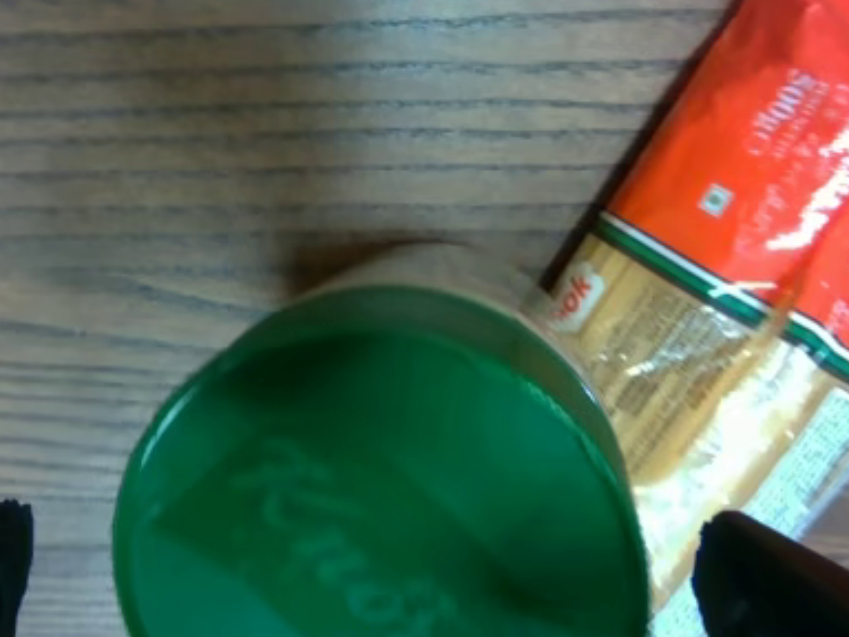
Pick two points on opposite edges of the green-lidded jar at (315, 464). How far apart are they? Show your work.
Actual size: about 5.9 cm
Edges: (131, 464), (622, 464)
Apparent size = 622 - 131 = 491 px
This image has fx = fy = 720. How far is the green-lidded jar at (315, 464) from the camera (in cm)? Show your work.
Distance = focal length * actual size / apparent size = 720 * 5.9 / 491 = 8.7 cm
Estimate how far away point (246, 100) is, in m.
0.152
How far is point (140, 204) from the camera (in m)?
0.157
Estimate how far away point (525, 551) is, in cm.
8.2
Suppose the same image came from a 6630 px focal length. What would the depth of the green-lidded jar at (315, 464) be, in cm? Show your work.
Distance = focal length * actual size / apparent size = 6630 * 5.9 / 491 = 79.7 cm
